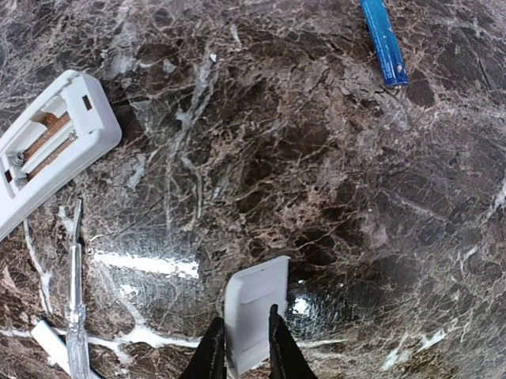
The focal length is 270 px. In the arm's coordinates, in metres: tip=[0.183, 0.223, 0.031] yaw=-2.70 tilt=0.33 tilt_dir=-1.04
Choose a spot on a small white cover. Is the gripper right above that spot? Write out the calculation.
Small white cover: pixel (257, 287)
Where the gripper would land: (246, 327)
Error right in the image ≈ 0.004 m
Error up in the image ≈ 0.015 m
Image right, in the arm's axes = (cos(yaw), sin(yaw)) = (cos(-2.70), sin(-2.70)) = (-0.904, -0.427)
Image up, in the arm's axes = (-sin(yaw), cos(yaw)) = (0.427, -0.904)
Move = error right × image right + error up × image up = 0.004 × (-0.904, -0.427) + 0.015 × (0.427, -0.904) = (0.003, -0.015) m
Goal = tip + move = (0.183, 0.223) + (0.003, -0.015) = (0.186, 0.208) m
Length of the move = √(0.003² + (-0.015)²) = 0.015 m
Lined up (within 0.02 m)? 0.015 < 0.02, so yes
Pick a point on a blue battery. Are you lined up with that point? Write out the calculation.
Blue battery: pixel (387, 47)
Where the gripper would land: (246, 327)
Error right in the image ≈ 0.058 m
Error up in the image ≈ 0.110 m
Image right, in the arm's axes = (cos(yaw), sin(yaw)) = (cos(-2.70), sin(-2.70)) = (-0.904, -0.427)
Image up, in the arm's axes = (-sin(yaw), cos(yaw)) = (0.427, -0.904)
Move = error right × image right + error up × image up = 0.058 × (-0.904, -0.427) + 0.110 × (0.427, -0.904) = (-0.005, -0.124) m
Goal = tip + move = (0.183, 0.223) + (-0.005, -0.124) = (0.178, 0.099) m
Length of the move = √((-0.005)² + (-0.124)²) = 0.124 m
Lined up (within 0.02 m)? 0.124 ≥ 0.02, so no
